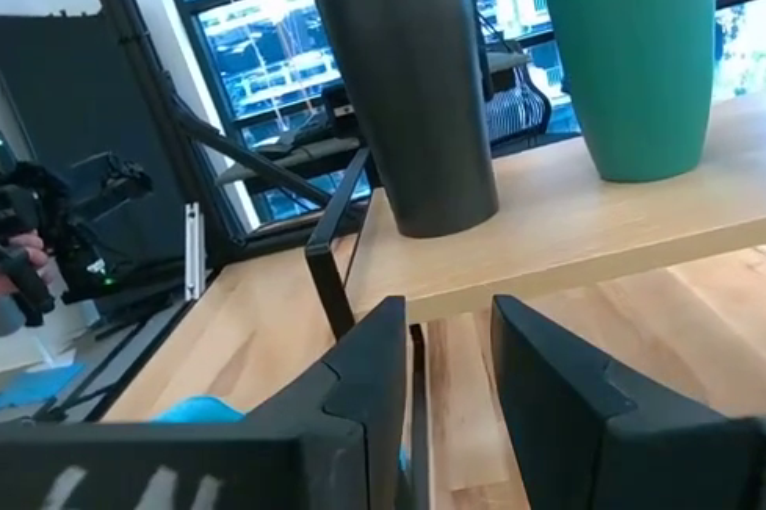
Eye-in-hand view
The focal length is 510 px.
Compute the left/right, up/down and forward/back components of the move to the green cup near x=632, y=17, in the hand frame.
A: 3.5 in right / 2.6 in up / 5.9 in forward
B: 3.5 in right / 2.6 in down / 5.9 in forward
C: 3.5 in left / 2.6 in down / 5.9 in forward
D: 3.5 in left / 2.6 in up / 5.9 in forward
A
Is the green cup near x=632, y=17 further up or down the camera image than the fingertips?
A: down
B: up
B
